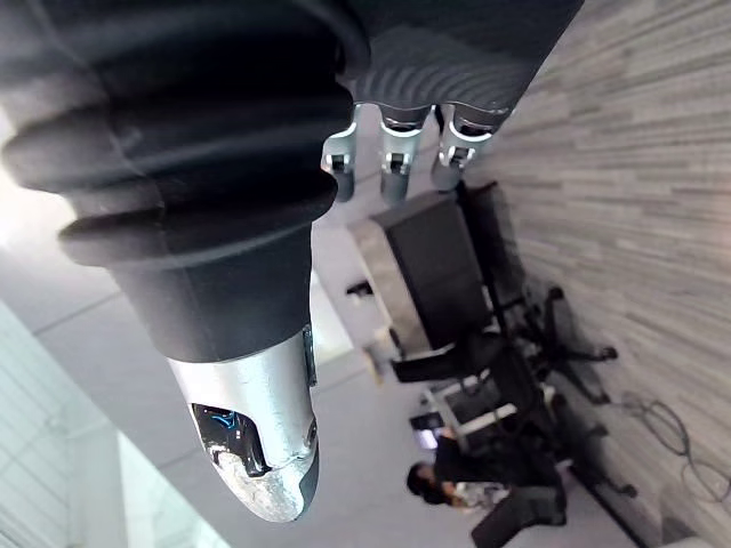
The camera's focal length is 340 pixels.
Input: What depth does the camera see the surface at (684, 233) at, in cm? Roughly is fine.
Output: 87
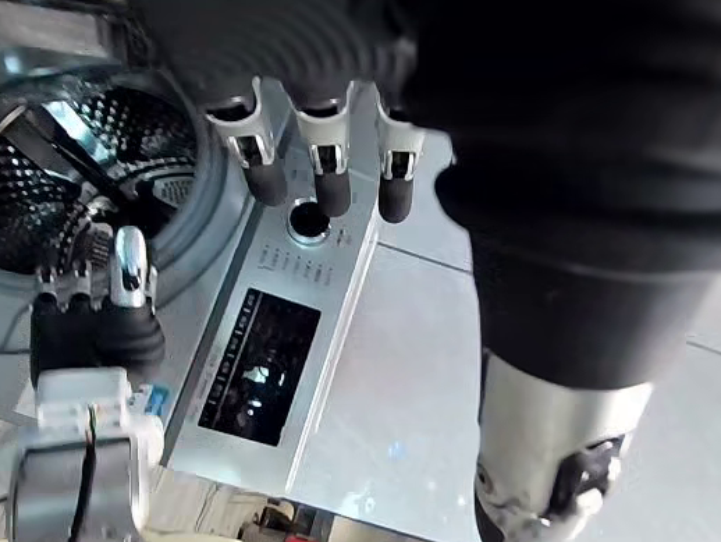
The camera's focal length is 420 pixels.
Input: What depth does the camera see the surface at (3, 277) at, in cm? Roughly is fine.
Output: 46
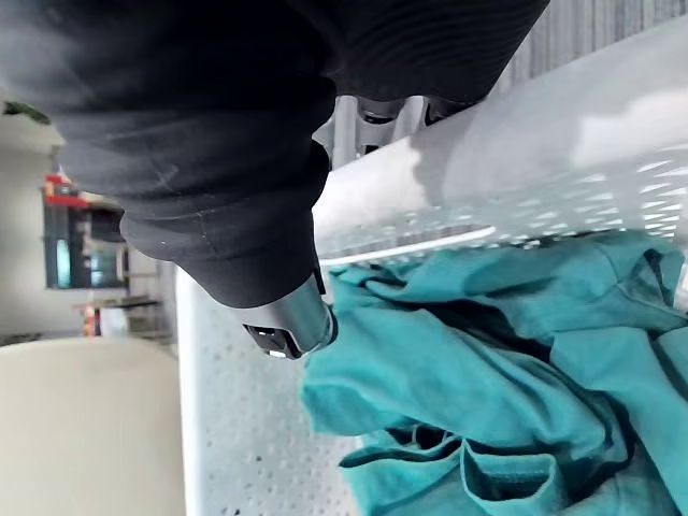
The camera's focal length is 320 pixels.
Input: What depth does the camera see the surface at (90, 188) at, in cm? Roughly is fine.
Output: 5
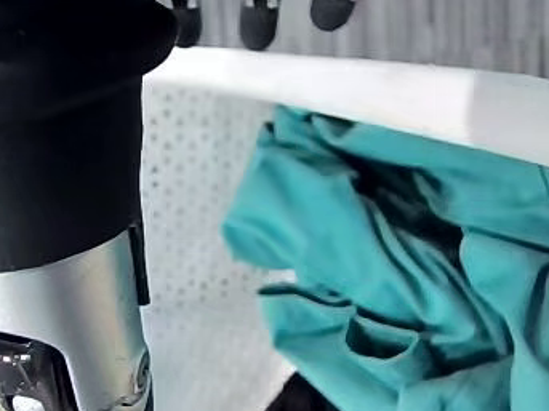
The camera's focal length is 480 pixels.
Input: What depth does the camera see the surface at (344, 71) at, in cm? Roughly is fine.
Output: 16
